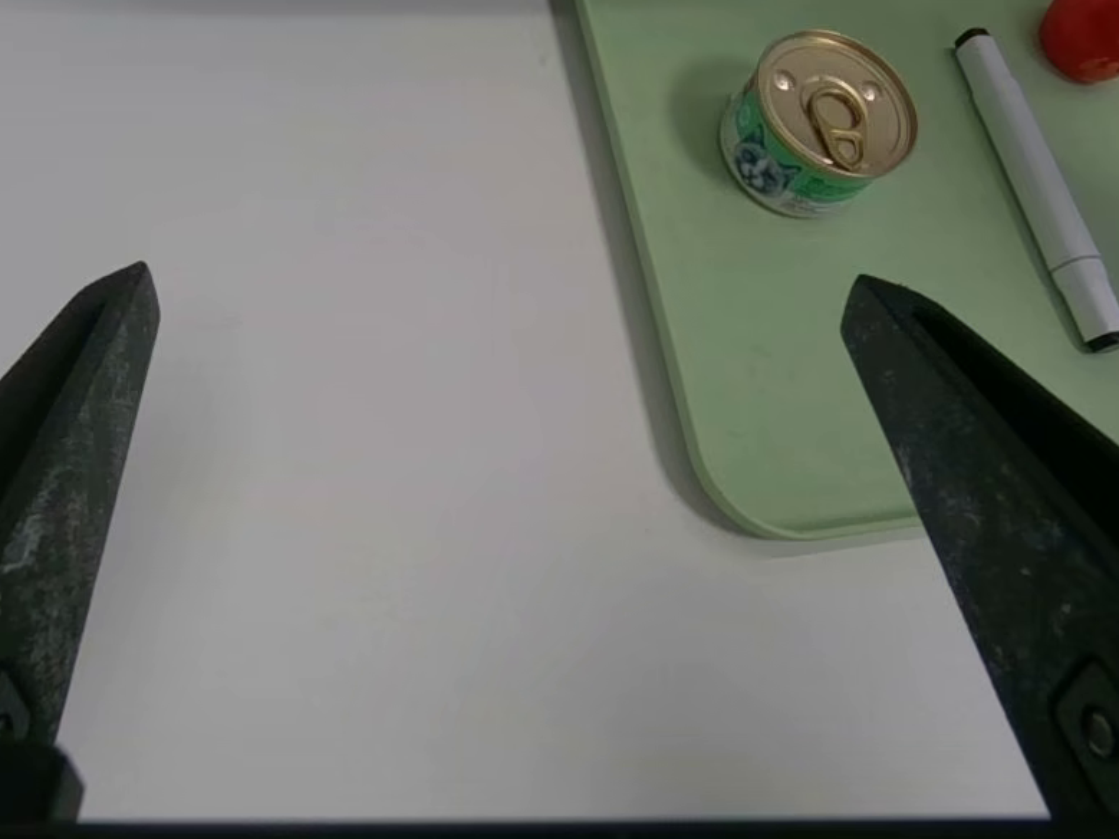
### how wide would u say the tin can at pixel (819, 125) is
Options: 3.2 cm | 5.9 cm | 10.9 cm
5.9 cm

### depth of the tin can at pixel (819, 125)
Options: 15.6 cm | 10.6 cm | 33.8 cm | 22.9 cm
33.8 cm

